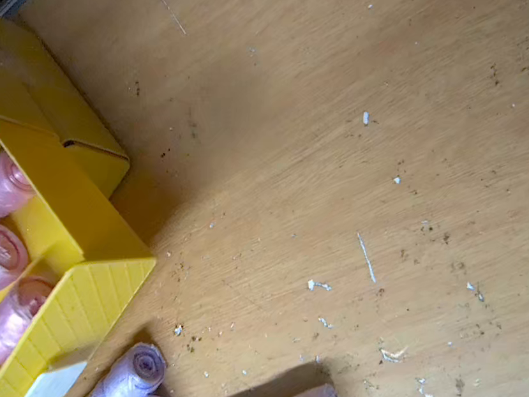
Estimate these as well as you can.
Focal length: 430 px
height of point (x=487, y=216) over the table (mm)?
0 millimetres
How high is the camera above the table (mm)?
288 millimetres
